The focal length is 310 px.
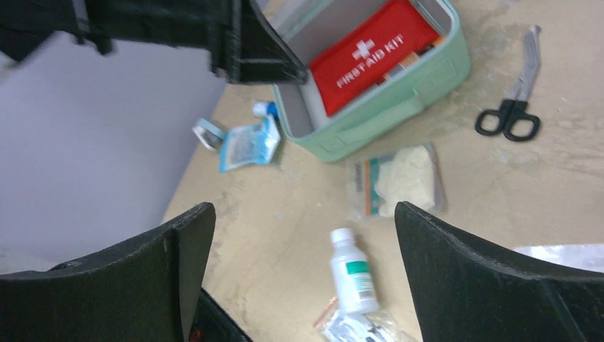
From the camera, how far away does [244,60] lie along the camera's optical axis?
295mm

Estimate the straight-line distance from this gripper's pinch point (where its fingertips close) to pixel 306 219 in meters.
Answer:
0.327

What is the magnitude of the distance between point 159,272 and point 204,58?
2.377ft

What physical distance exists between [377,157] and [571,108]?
216 mm

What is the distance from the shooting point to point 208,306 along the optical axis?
20.91 inches

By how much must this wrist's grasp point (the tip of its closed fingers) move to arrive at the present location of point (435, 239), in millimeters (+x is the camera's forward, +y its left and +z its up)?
(-48, -44, -6)

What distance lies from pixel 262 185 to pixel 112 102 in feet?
1.175

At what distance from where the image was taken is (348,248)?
0.377m

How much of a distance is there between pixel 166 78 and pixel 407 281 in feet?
2.064

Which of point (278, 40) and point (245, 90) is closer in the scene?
point (278, 40)

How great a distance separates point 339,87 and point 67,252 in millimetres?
639

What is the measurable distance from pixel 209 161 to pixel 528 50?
0.591m

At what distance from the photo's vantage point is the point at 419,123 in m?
0.412

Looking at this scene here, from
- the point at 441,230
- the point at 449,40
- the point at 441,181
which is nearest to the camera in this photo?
the point at 441,230

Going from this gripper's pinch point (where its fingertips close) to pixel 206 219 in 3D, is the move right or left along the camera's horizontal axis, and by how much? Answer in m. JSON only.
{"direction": "left", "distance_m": 0.043}

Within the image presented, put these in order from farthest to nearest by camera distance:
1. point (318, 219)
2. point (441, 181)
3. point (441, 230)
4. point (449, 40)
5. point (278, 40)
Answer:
point (318, 219)
point (441, 181)
point (449, 40)
point (278, 40)
point (441, 230)

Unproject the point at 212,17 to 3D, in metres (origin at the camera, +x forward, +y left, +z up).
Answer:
(0.263, 0.082, 0.136)

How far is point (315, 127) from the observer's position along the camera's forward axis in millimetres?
515

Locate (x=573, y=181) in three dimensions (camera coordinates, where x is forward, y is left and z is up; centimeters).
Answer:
(29.4, -25.6, -0.5)

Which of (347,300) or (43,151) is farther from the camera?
(43,151)

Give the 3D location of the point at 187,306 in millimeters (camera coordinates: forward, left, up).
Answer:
(115, 45, -48)

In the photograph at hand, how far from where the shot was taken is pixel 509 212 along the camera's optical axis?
31.7 cm

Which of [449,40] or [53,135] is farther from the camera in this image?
[53,135]

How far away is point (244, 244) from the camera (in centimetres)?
53.5

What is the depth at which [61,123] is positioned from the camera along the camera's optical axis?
1.866ft

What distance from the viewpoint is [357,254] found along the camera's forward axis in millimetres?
369

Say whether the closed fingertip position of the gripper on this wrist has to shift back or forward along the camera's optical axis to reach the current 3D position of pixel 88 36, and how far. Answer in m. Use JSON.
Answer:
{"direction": "forward", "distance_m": 0.102}
